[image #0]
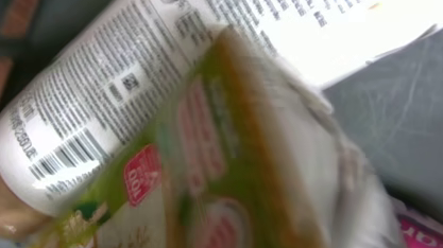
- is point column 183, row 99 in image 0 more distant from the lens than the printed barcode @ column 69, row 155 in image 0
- nope
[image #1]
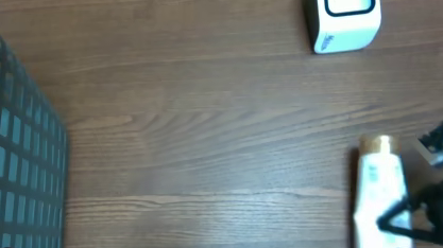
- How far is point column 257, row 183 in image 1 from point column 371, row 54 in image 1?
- ~27.6 cm
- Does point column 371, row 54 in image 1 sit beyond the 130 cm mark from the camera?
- nope
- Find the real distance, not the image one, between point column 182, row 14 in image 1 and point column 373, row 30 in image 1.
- ~29.4 cm
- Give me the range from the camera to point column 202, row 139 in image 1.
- ~51.1 cm
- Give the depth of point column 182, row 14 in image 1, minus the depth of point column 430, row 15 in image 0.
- 48.2 cm
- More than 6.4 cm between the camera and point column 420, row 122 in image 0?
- yep
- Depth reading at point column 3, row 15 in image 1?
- ~57.5 cm
